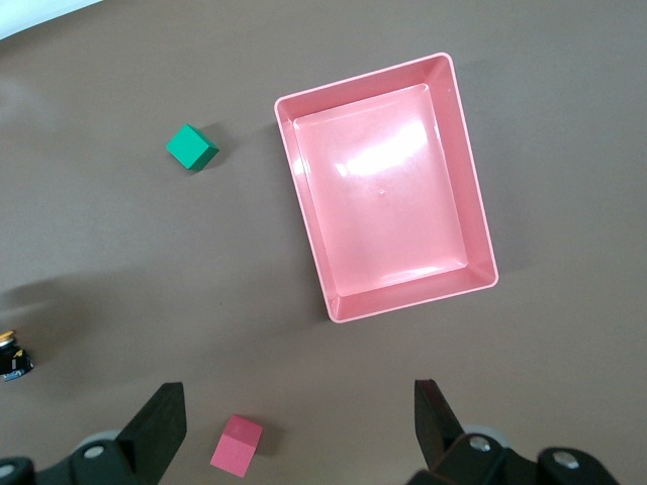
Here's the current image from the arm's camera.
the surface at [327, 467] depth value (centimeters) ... 69.4
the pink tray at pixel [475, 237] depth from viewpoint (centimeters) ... 57.6
